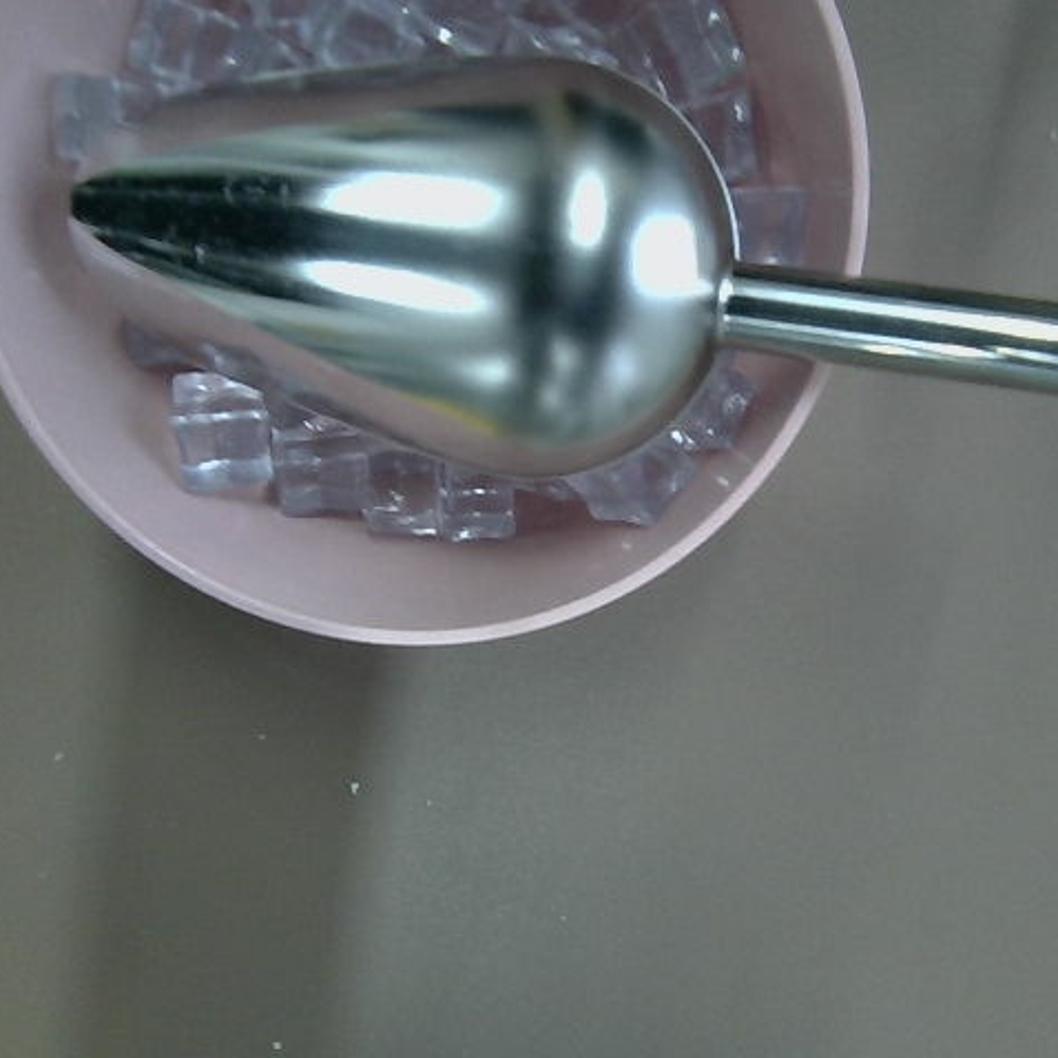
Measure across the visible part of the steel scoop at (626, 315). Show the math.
Real size ≈ 7.8 cm
Opposite edges: (566, 473), (695, 136)
Size in pixels = sqrt((695 - 566)^2 + (473 - 136)^2) = 361 px
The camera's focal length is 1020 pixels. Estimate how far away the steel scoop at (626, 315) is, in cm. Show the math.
Distance from the camera = focal length * real size / size in pixels = 1020 * 7.8 / 361 = 22.0 cm
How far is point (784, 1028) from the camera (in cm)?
35.6
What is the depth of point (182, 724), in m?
0.340
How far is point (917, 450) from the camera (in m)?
0.329
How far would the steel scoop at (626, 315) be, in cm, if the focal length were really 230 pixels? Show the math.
Distance from the camera = focal length * real size / size in pixels = 230 * 7.8 / 361 = 5.0 cm
